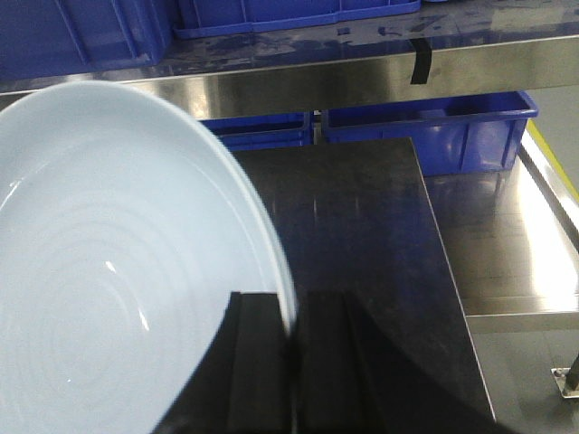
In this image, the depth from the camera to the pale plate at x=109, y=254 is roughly 16.4 cm.
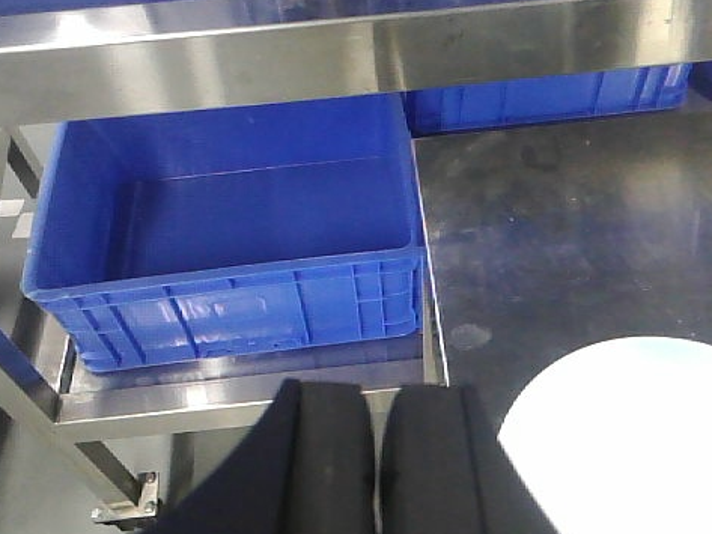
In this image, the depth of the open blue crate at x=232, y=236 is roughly 102.1 cm.
